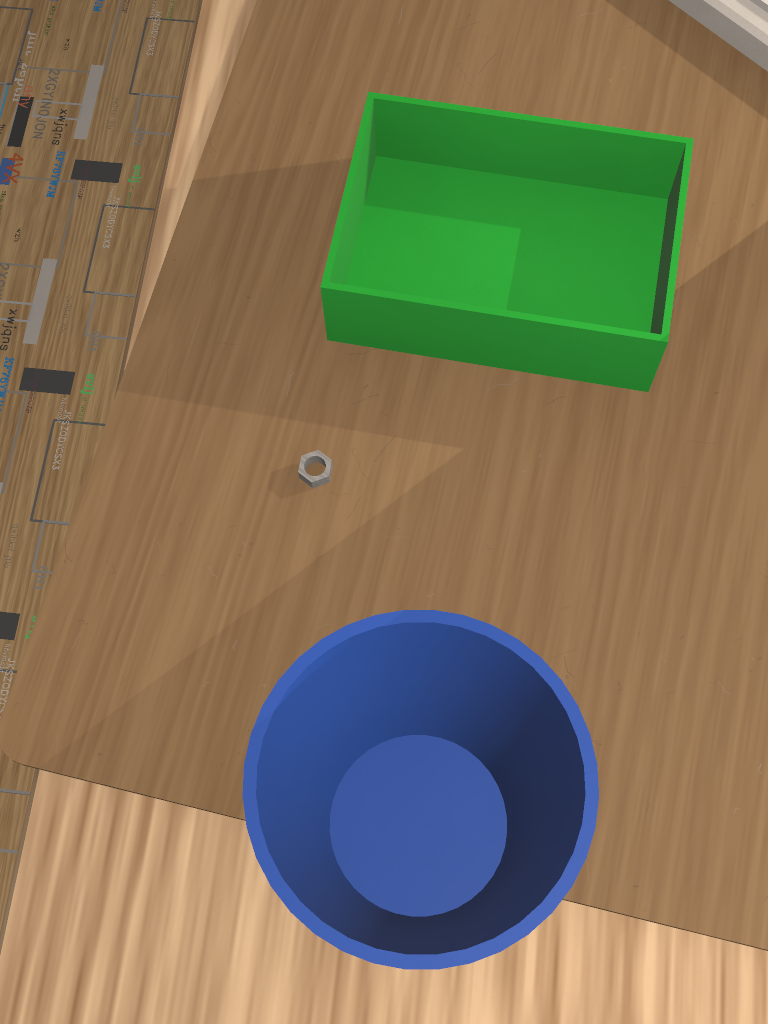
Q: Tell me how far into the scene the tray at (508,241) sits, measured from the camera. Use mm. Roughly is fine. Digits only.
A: 412
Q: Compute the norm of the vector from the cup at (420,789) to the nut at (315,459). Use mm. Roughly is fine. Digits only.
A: 107
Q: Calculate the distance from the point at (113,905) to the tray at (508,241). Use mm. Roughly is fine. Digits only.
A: 241
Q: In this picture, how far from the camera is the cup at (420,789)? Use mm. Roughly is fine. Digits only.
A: 346
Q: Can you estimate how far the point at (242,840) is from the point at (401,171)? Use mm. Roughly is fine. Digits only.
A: 227
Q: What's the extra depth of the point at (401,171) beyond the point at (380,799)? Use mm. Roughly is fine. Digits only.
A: 78
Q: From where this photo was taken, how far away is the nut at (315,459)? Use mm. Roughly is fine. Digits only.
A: 385
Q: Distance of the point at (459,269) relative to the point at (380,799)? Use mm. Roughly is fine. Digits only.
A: 174
